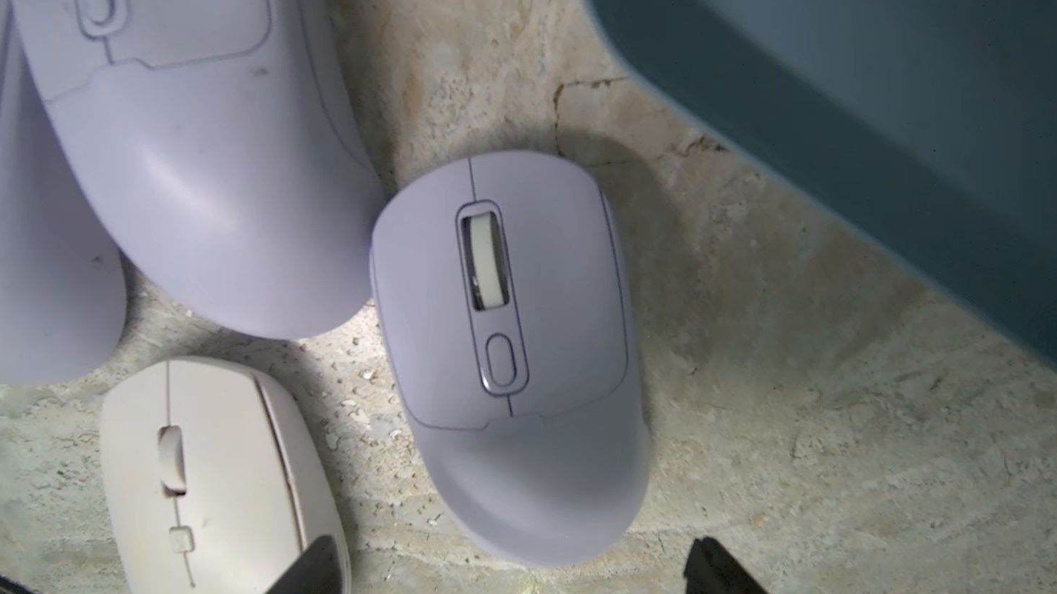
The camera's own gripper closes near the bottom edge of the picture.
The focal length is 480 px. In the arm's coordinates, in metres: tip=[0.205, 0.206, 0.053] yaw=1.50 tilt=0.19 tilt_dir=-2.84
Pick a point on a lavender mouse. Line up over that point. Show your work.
Lavender mouse: pixel (508, 361)
Where the gripper would land: (511, 516)
Gap right in the image ≈ -0.001 m
Gap up in the image ≈ 0.033 m
Image right, in the arm's axes = (cos(yaw), sin(yaw)) = (cos(1.50), sin(1.50)) = (0.071, 0.997)
Image up, in the arm's axes = (-sin(yaw), cos(yaw)) = (-0.997, 0.071)
Move = gap right · image right + gap up · image up = -0.001 · (0.071, 0.997) + 0.033 · (-0.997, 0.071) = (-0.033, 0.001) m
New position = tip + move = (0.205, 0.206) + (-0.033, 0.001) = (0.172, 0.207) m
Distance to move = √((-0.033)² + 0.001²) = 0.033 m
Lined up before moving (within 0.02 m)? 0.033 ≥ 0.02, so no
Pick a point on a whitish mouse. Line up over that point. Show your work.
Whitish mouse: pixel (208, 494)
Where the gripper would land: (511, 516)
Gap right in the image ≈ -0.081 m
Gap up in the image ≈ -0.009 m (as if seen from straight overhead; perspective puts the point's pixel above the landing spot)
Image right, in the arm's axes = (cos(yaw), sin(yaw)) = (cos(1.50), sin(1.50)) = (0.071, 0.997)
Image up, in the arm's axes = (-sin(yaw), cos(yaw)) = (-0.997, 0.071)
Move = gap right · image right + gap up · image up = -0.081 · (0.071, 0.997) + (-0.009) · (-0.997, 0.071) = (0.003, -0.081) m
New position = tip + move = (0.205, 0.206) + (0.003, -0.081) = (0.208, 0.125) m
Distance to move = √(0.003² + (-0.081)²) = 0.081 m
Lined up before moving (within 0.02 m)? 0.081 ≥ 0.02, so no
